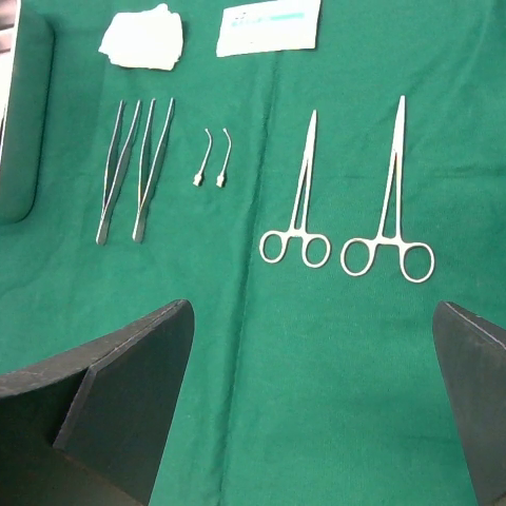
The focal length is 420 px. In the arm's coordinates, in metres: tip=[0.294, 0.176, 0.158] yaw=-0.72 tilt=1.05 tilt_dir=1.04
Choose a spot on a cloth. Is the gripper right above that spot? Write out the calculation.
Cloth: pixel (313, 403)
Where the gripper would land: (376, 309)
Error right in the image ≈ -0.048 m
Error up in the image ≈ -0.068 m
Image right, in the arm's axes = (cos(yaw), sin(yaw)) = (cos(-0.72), sin(-0.72)) = (0.752, -0.659)
Image up, in the arm's axes = (-sin(yaw), cos(yaw)) = (0.659, 0.752)
Move = error right × image right + error up × image up = -0.048 × (0.752, -0.659) + (-0.068) × (0.659, 0.752) = (-0.081, -0.020) m
Goal = tip + move = (0.294, 0.176) + (-0.081, -0.020) = (0.213, 0.156) m
Distance to move = √((-0.081)² + (-0.020)²) = 0.083 m
Lined up (within 0.02 m)? 0.083 ≥ 0.02, so no
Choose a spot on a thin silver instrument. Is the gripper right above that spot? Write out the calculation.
Thin silver instrument: pixel (382, 239)
Where the gripper would land: (376, 309)
Error right in the image ≈ 0.005 m
Error up in the image ≈ 0.049 m
Image right, in the arm's axes = (cos(yaw), sin(yaw)) = (cos(-0.72), sin(-0.72)) = (0.752, -0.659)
Image up, in the arm's axes = (-sin(yaw), cos(yaw)) = (0.659, 0.752)
Move = error right × image right + error up × image up = 0.005 × (0.752, -0.659) + 0.049 × (0.659, 0.752) = (0.036, 0.034) m
Goal = tip + move = (0.294, 0.176) + (0.036, 0.034) = (0.330, 0.210) m
Distance to move = √(0.036² + 0.034²) = 0.050 m
Lined up (within 0.02 m)? 0.050 ≥ 0.02, so no
